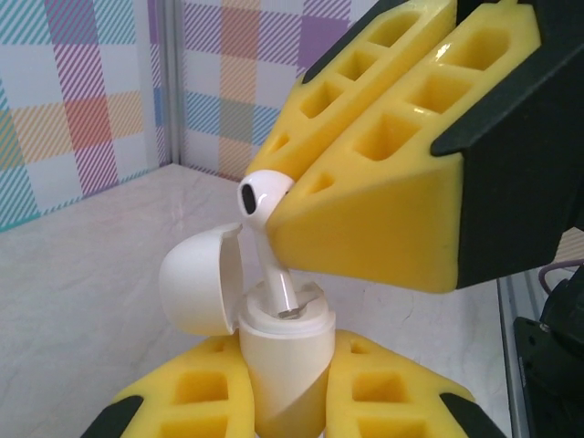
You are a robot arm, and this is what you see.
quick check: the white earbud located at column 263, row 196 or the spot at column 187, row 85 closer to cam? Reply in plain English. The white earbud located at column 263, row 196 is closer.
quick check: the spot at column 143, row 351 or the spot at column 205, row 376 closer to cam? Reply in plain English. The spot at column 205, row 376 is closer.
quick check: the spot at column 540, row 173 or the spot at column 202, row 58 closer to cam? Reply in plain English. The spot at column 540, row 173 is closer.
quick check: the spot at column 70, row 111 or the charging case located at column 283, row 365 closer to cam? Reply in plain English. The charging case located at column 283, row 365 is closer.
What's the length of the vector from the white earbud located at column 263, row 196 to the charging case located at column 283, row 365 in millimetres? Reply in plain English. Around 32 mm, point to point.
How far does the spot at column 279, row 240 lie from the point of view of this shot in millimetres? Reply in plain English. Around 71 mm.
